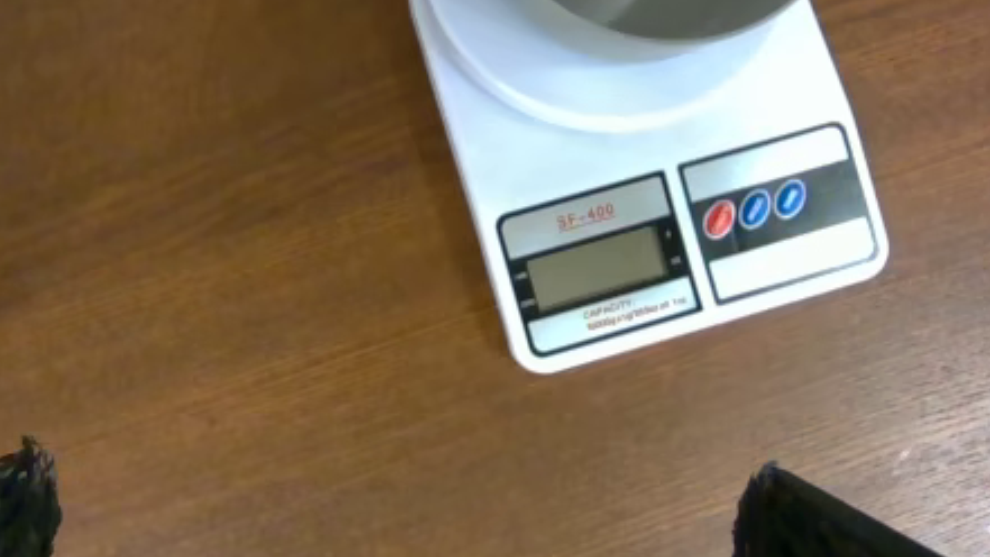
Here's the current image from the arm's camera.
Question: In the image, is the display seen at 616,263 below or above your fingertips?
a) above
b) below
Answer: a)

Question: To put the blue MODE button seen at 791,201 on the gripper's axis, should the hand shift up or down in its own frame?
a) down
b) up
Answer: a)

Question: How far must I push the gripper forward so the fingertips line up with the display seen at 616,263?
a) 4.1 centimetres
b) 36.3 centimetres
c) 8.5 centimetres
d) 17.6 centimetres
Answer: d)

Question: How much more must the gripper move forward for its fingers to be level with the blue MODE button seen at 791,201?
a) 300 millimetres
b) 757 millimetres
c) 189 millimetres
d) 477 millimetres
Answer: c)

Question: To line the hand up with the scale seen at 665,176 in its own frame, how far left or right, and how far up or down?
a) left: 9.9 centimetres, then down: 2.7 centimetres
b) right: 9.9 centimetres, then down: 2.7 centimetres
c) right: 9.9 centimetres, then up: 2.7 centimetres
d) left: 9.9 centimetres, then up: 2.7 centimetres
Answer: b)

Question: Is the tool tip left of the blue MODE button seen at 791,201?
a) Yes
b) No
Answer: a)

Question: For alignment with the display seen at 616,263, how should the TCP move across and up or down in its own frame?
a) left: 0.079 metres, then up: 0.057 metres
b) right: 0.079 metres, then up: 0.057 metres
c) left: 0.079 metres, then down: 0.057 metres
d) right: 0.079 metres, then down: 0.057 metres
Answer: d)

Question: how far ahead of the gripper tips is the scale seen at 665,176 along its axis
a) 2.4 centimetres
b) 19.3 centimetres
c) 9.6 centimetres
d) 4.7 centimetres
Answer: b)

